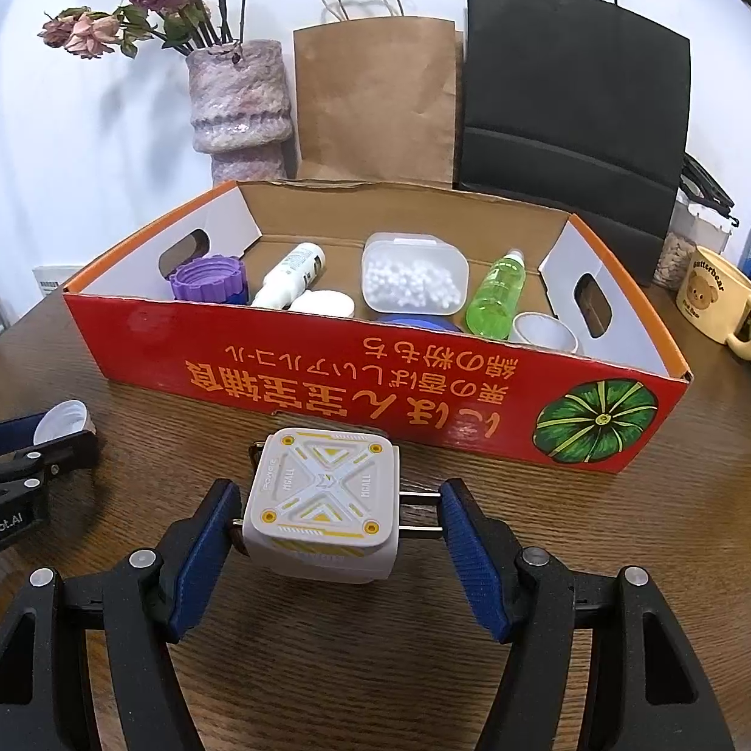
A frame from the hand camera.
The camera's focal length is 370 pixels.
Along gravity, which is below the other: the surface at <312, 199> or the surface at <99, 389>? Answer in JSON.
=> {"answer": "surface at <99, 389>"}
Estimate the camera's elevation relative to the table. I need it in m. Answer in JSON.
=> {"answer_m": 0.145}
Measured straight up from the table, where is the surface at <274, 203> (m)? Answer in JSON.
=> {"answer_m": 0.045}
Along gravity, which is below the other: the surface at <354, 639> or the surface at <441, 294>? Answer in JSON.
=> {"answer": "surface at <354, 639>"}
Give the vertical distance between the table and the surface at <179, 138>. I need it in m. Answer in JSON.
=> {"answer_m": 0.114}
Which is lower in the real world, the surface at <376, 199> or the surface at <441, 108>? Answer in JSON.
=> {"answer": "surface at <376, 199>"}
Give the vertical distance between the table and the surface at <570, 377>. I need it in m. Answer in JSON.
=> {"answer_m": 0.060}
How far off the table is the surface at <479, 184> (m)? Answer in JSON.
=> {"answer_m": 0.064}
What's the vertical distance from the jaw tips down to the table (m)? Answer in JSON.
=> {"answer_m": 0.029}
